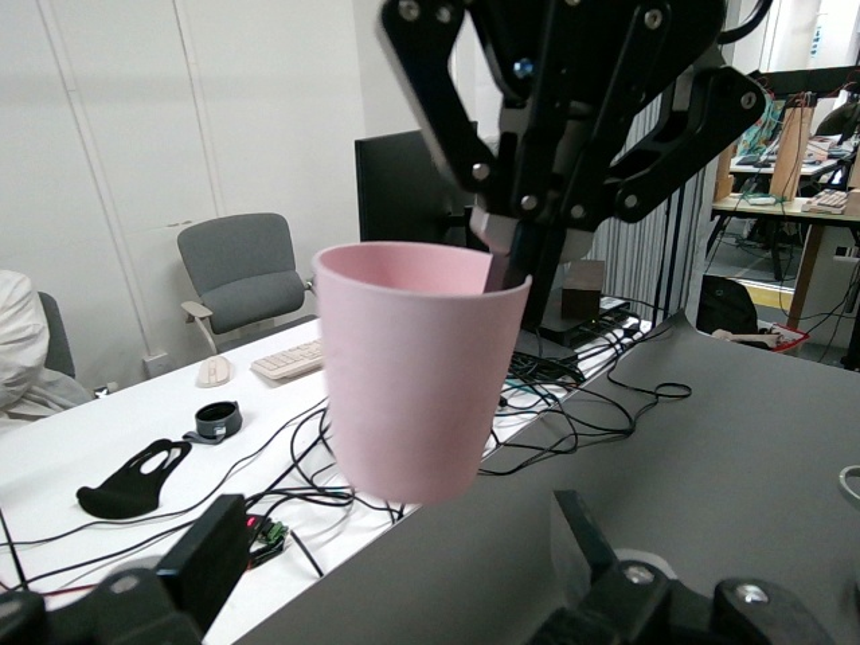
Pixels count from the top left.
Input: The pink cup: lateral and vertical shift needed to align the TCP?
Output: right: 0.2 inches, up: 2.3 inches
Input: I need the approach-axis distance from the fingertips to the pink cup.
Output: approx. 0.7 inches
